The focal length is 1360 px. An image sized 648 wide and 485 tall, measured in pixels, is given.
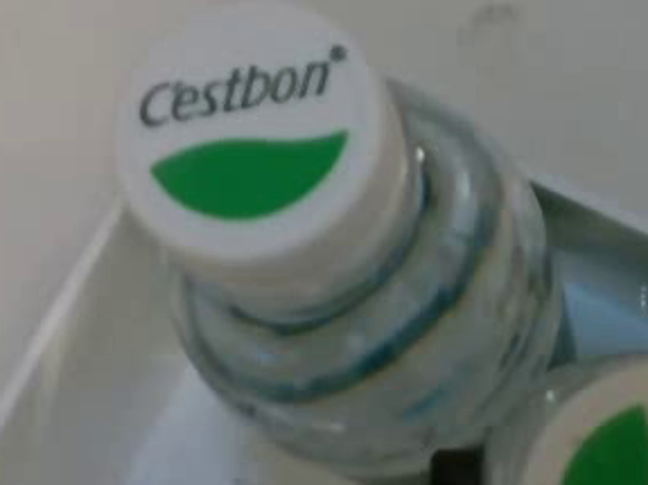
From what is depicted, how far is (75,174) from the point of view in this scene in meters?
0.359

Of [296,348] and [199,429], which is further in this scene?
[199,429]

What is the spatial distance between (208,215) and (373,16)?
0.692 feet

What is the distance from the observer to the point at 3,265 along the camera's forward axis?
1.172ft

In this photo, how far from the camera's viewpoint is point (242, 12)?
155 mm

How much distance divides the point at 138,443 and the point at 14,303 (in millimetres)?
51

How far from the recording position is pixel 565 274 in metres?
0.312

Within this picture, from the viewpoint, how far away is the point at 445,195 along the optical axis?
0.176 meters

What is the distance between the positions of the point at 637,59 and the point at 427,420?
0.164 meters

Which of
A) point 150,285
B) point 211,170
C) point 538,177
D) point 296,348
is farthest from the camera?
point 150,285

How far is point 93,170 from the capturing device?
1.176 ft

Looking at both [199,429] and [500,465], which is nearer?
[500,465]

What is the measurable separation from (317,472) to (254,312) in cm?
16.1

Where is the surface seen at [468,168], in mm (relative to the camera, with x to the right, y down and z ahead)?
(19, -10, 183)

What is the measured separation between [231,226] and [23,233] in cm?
21.9

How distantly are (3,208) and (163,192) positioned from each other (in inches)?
8.65

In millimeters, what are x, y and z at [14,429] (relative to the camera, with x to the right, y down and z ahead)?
(-62, 38, 279)

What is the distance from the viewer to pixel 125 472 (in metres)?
0.334

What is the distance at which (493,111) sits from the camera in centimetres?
33.9

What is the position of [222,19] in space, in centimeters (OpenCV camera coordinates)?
(-1.1, -2.5, 15.5)

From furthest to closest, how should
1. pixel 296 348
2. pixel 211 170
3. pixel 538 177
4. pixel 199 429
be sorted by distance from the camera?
pixel 199 429 → pixel 538 177 → pixel 296 348 → pixel 211 170

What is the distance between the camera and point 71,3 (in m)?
0.371

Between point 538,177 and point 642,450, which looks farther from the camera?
point 538,177
